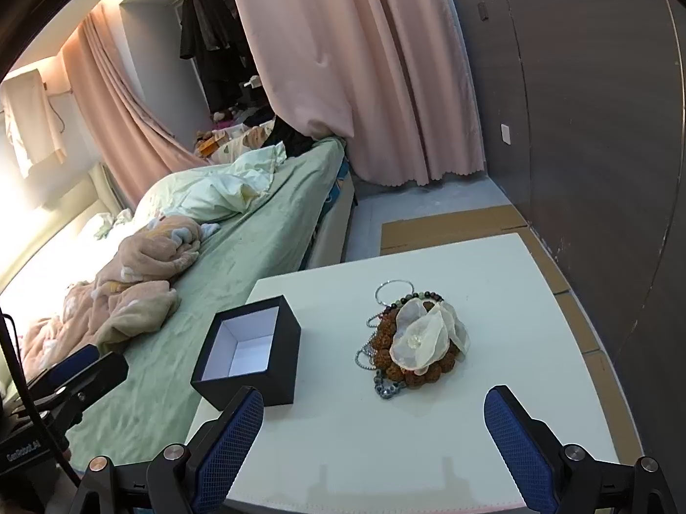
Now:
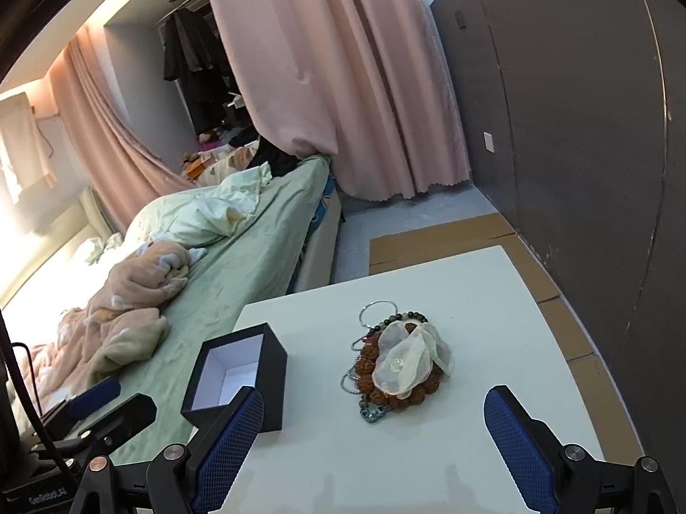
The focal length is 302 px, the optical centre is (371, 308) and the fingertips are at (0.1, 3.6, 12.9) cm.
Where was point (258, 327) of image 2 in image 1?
[274, 299]
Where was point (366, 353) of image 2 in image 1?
[384, 328]
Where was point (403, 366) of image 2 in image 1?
[421, 342]
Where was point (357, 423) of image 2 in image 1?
[371, 399]
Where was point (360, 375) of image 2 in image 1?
[376, 350]
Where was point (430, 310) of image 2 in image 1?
[446, 290]
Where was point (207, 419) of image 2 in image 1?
[216, 391]
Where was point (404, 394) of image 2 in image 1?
[422, 369]
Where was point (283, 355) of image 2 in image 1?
[297, 330]
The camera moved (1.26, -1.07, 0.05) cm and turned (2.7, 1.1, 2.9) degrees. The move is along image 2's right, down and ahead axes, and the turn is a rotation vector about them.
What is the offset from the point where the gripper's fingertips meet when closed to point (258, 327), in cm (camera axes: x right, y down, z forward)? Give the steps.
Same point in image 1: (274, 299)
Lens distortion: too large to triangulate
Depth by eye ≈ 34.7 cm
Right of the camera ≈ -13.6 cm
Down from the camera ≈ 2.2 cm
Offset = (right, down, depth) - fingertips = (-13.6, 2.2, 34.7) - (0.1, 3.6, 12.9) = (-13.7, -1.4, 21.8) cm
If I closed now, would that point be between the fingertips? no
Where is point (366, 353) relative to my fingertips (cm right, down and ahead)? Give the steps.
Same point in image 1: (384, 328)
Lens distortion: too large to triangulate
Depth by eye ≈ 29.9 cm
Right of the camera = (x - centre x) · depth / focal length = (366 - 371) · 29.9 / 302 = -0.5 cm
Down from the camera = (y - centre y) · depth / focal length = (353 - 308) · 29.9 / 302 = 4.5 cm
Offset = (right, down, depth) - fingertips = (-0.5, 4.5, 29.9) - (0.1, 3.6, 12.9) = (-0.6, 0.9, 17.0) cm
If I closed now, would that point be between the fingertips? no
